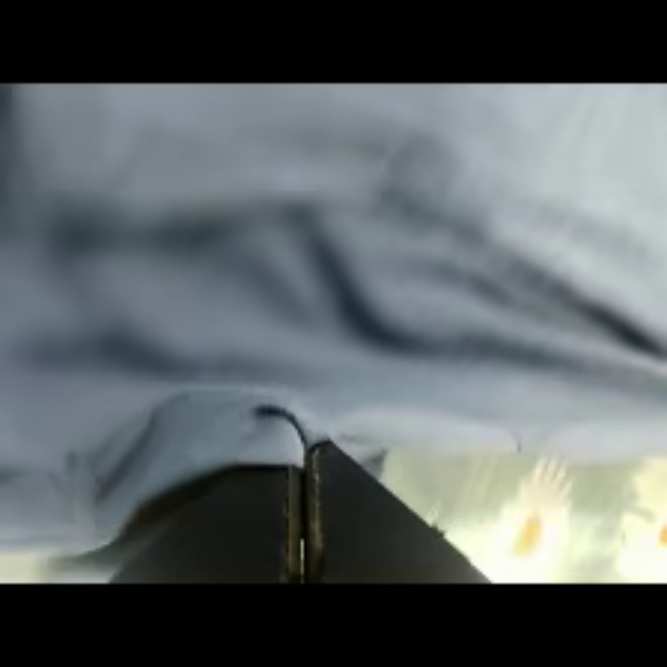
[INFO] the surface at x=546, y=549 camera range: 52 cm
